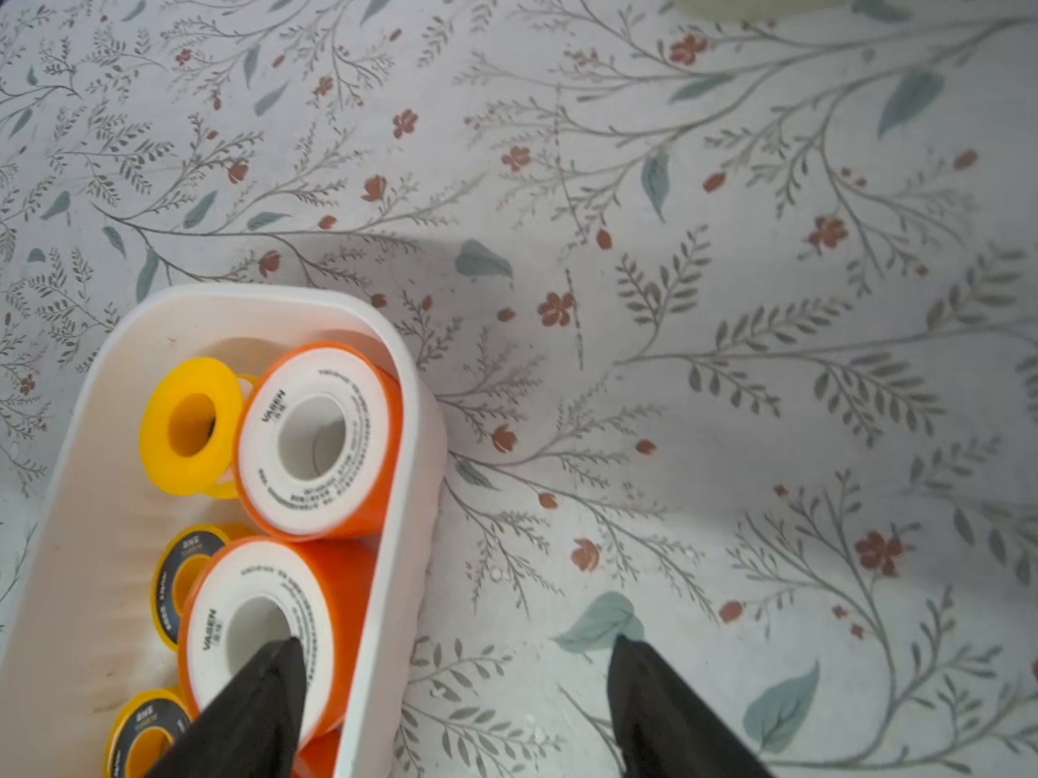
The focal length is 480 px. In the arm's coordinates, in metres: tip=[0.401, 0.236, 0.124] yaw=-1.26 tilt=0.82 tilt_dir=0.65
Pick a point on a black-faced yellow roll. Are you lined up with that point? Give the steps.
Black-faced yellow roll: at (198, 544)
Spot straight below the gripper: (543, 615)
Offset right in the picture ~ -0.160 m
Offset up in the picture ~ 0.025 m
Picture right, in the arm's axes = (cos(yaw), sin(yaw)) = (cos(-1.26), sin(-1.26)) = (0.306, -0.952)
Picture up, in the arm's axes = (-sin(yaw), cos(yaw)) = (0.952, 0.306)
Move = offset right * picture right + offset up * picture up = -0.160 * (0.306, -0.952) + 0.025 * (0.952, 0.306) = (-0.025, 0.160) m
Goal = tip + move = (0.401, 0.236) + (-0.025, 0.160) = (0.376, 0.396) m
Length of the move = sqrt((-0.025)**2 + 0.160**2) = 0.162 m
Lined up (within 0.02 m)? 0.162 >= 0.02, so no
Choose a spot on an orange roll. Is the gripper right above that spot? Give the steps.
Orange roll: at (321, 422)
Spot straight below the gripper: (543, 615)
Offset right in the picture ~ -0.081 m
Offset up in the picture ~ 0.069 m
Picture right, in the arm's axes = (cos(yaw), sin(yaw)) = (cos(-1.26), sin(-1.26)) = (0.306, -0.952)
Picture up, in the arm's axes = (-sin(yaw), cos(yaw)) = (0.952, 0.306)
Move = offset right * picture right + offset up * picture up = -0.081 * (0.306, -0.952) + 0.069 * (0.952, 0.306) = (0.041, 0.098) m
Goal = tip + move = (0.401, 0.236) + (0.041, 0.098) = (0.442, 0.334) m
Length of the move = sqrt(0.041**2 + 0.098**2) = 0.106 m
Lined up (within 0.02 m)? 0.106 >= 0.02, so no
